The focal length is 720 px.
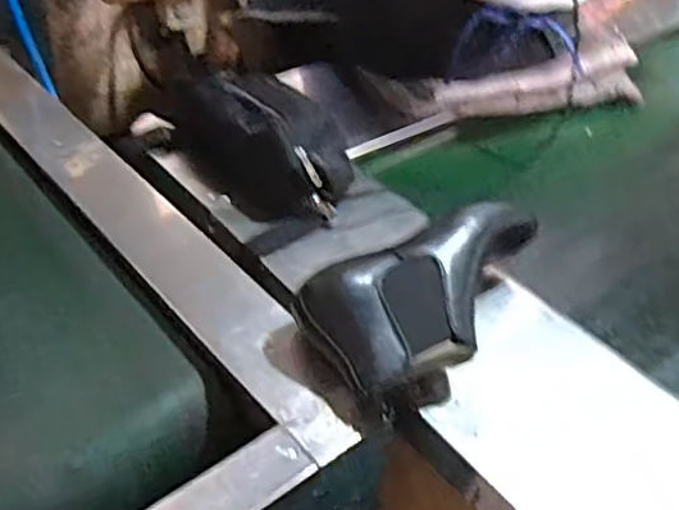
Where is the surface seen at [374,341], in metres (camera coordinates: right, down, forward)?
(0.028, 0.070, 0.594)

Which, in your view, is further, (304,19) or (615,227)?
(304,19)

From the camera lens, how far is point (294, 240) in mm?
792

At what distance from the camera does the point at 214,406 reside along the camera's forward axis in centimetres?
63.1

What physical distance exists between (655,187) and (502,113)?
243 millimetres

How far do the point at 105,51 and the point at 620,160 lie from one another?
1.37 meters

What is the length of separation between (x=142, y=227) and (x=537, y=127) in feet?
2.08

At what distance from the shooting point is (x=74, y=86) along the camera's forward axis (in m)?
1.88

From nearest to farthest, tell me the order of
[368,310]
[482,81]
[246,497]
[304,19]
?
[246,497]
[368,310]
[482,81]
[304,19]

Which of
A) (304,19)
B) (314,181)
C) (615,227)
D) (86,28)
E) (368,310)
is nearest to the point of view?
(368,310)

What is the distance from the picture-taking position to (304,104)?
35.85 inches

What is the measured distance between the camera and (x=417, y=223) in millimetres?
815

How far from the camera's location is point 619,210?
0.94 m

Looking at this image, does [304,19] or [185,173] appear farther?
[304,19]

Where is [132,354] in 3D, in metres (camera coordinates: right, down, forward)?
(-0.189, 0.090, 0.651)

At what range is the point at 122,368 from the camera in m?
0.65

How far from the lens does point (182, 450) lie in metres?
0.62

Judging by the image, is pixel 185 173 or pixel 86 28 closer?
pixel 185 173

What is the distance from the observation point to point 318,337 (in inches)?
23.69

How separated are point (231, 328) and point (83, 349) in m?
0.14

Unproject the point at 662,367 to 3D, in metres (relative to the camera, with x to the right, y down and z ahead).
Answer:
(0.314, 0.108, 0.718)

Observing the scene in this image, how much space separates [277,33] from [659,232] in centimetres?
73.9

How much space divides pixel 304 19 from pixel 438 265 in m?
0.76
